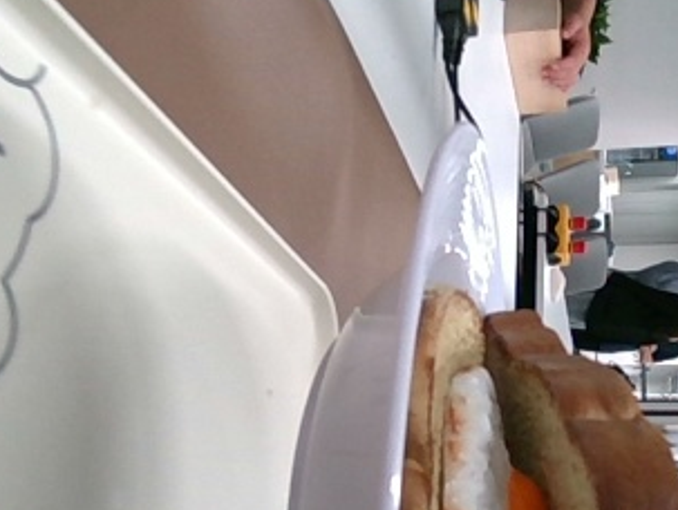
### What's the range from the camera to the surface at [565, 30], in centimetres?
153.1 cm

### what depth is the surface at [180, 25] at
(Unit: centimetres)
36.7 cm

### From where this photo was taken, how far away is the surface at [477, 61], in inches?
46.5 in

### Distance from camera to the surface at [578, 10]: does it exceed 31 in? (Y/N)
Y

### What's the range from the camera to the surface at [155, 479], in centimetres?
32.4 cm

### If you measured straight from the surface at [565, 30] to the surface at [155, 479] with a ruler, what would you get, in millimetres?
1380 mm

